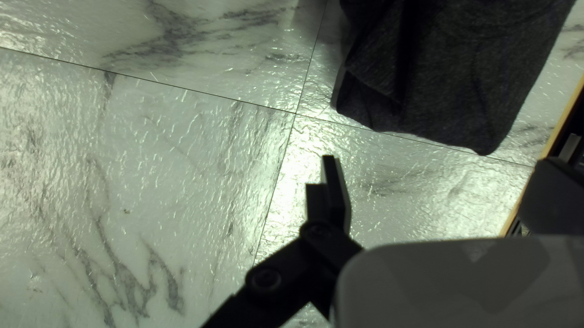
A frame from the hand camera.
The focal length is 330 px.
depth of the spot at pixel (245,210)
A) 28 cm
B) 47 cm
A) 28 cm
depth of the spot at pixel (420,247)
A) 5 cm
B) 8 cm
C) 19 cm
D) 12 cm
B) 8 cm
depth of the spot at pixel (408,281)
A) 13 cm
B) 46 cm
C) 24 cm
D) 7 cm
D) 7 cm
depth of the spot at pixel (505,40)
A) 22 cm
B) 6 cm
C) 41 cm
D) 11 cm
A) 22 cm
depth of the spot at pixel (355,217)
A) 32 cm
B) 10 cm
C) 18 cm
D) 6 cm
A) 32 cm
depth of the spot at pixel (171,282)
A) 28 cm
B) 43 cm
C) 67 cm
A) 28 cm
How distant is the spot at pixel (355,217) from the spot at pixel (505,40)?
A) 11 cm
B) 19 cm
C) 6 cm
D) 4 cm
B) 19 cm
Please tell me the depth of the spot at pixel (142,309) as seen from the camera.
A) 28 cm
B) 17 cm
A) 28 cm
